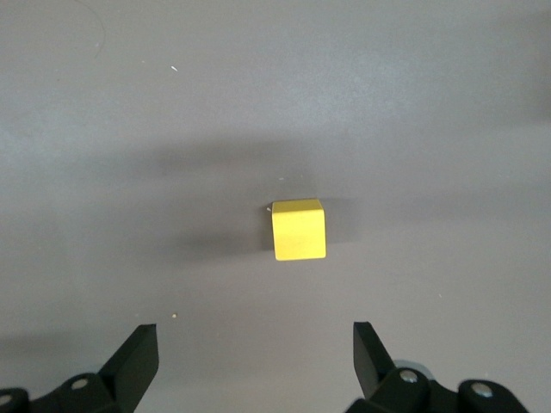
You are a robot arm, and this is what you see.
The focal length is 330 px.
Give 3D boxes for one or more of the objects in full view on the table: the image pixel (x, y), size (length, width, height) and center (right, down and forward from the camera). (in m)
yellow cube: [299, 232], [0.055, 0.051, 0.044], [0.024, 0.021, 0.349] m

